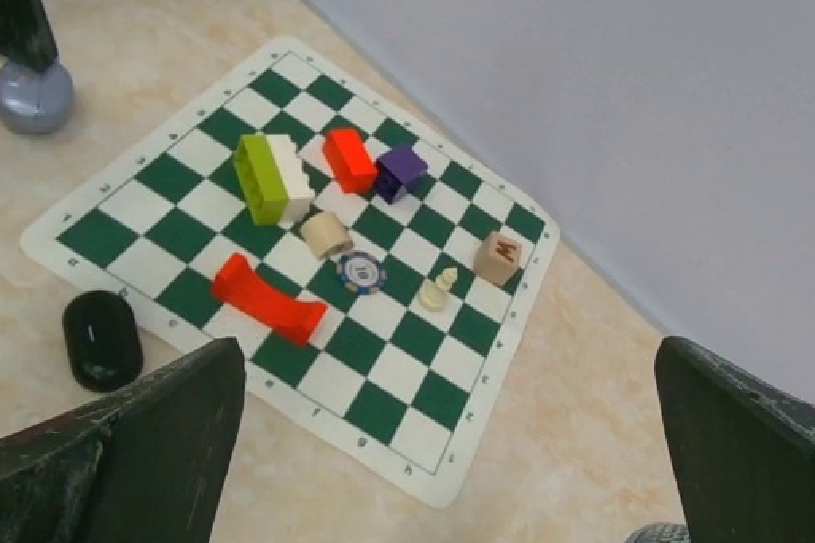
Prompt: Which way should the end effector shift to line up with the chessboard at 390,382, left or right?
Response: left

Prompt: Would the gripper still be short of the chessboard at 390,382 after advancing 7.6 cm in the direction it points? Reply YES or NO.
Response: YES

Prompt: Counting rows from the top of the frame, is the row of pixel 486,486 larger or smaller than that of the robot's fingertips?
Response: larger

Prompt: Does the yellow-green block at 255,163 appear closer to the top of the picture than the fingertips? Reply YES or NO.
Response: YES

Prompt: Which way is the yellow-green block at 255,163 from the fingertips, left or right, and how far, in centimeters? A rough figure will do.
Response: 16 cm left

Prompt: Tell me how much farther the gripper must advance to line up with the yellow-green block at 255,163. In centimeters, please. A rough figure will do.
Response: 31 cm

